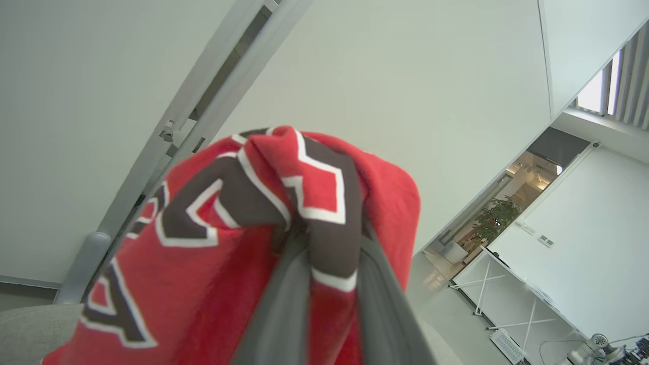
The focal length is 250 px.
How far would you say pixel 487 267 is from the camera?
3272mm

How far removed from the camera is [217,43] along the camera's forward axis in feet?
1.253

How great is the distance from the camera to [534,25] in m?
0.590

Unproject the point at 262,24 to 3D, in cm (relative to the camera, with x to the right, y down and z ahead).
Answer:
(-9.7, -27.1, 38.0)

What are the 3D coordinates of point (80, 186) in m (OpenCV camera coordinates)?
(-0.423, -0.024, 0.416)

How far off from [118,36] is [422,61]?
1.767 feet

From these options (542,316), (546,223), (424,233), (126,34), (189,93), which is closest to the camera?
(126,34)

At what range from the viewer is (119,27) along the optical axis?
0.325 meters

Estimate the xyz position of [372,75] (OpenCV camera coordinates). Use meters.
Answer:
(0.097, -0.254, 0.507)

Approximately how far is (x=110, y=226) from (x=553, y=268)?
3.786 meters

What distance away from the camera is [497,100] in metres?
0.700

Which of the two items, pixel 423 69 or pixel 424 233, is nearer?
pixel 423 69

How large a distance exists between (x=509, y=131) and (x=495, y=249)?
3109mm

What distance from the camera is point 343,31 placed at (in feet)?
1.421

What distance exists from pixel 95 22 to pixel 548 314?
3.752m

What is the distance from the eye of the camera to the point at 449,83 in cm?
59.5

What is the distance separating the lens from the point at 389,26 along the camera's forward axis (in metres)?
0.459

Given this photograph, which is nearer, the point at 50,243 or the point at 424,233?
the point at 50,243

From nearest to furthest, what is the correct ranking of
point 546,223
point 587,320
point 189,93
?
1. point 189,93
2. point 587,320
3. point 546,223

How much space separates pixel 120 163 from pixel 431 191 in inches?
32.42

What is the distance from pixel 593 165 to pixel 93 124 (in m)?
4.345

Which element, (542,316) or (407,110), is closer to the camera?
(407,110)

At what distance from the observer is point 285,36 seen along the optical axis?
40.3 cm
